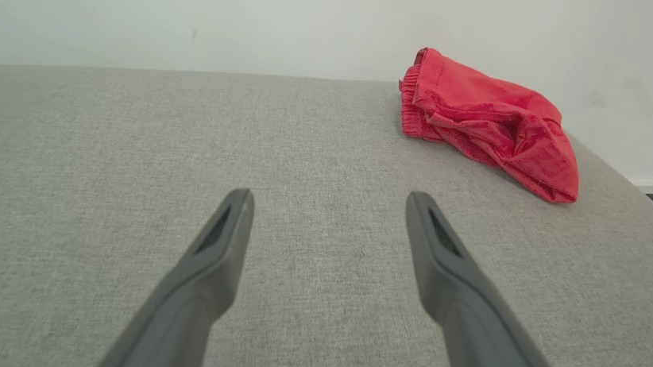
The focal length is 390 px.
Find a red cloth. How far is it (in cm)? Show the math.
Position in the image: (470, 111)
Opposite edges: (402, 81), (576, 162)
Span in pixels = √((576 - 402)² + (162 - 81)²) = 192 px
Actual span ≈ 15.1 cm
Depth = focal length · actual span / span in pixels = 390 · 15.1 / 192 = 30.7 cm
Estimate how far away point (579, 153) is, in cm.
37.8
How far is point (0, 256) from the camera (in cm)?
19.2
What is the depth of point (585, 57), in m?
0.683
